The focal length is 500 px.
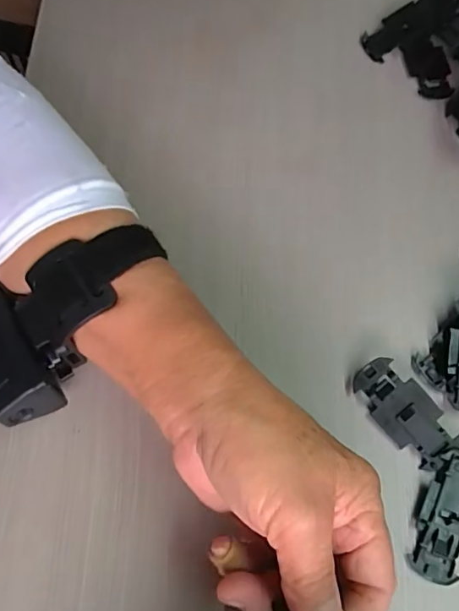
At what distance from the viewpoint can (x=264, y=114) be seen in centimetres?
35.2

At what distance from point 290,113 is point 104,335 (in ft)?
0.71

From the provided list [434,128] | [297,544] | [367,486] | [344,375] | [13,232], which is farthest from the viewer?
[434,128]

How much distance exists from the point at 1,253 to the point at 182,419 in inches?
4.61

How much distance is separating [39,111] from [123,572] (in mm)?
227

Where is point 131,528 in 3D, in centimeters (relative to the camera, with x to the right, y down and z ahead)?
(-4.8, 11.3, 24.7)

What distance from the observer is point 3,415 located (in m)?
0.23

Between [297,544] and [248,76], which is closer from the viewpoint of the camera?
[297,544]

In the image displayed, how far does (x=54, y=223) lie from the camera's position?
231 mm

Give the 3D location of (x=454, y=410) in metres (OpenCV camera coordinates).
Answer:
(0.125, 0.059, 0.267)

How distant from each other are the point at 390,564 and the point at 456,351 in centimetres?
12.5

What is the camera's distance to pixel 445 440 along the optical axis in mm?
254

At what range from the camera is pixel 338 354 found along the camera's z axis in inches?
11.16

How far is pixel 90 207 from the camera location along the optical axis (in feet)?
0.78

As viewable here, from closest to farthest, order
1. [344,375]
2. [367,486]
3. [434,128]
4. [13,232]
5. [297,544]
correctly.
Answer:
[297,544], [367,486], [13,232], [344,375], [434,128]

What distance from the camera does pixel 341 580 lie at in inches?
7.88

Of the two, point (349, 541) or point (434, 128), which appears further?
point (434, 128)

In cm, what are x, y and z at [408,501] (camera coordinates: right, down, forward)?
(9.5, 10.4, 25.2)

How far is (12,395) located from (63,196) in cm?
9.3

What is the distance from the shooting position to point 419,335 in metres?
0.28

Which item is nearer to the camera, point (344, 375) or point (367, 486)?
point (367, 486)

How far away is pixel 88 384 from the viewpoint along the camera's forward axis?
0.27m
